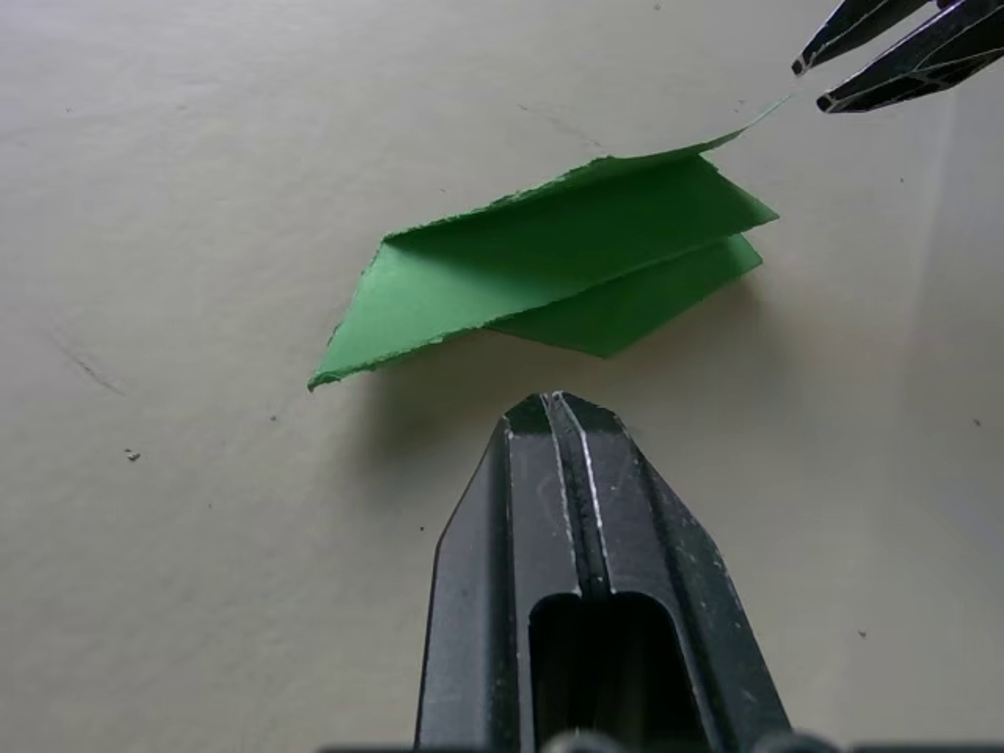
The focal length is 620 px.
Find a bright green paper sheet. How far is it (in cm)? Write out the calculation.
Location: (581, 262)
Edge pixels: (505, 198), (558, 345)
Size in the image = √((558 - 505)² + (345 - 198)²) = 156 px
Real size ≈ 4.0 cm
Distance = focal length × real size / size in the image = 620 × 4.0 / 156 = 15.9 cm
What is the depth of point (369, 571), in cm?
11.9
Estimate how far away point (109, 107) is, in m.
0.158
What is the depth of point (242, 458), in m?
0.124
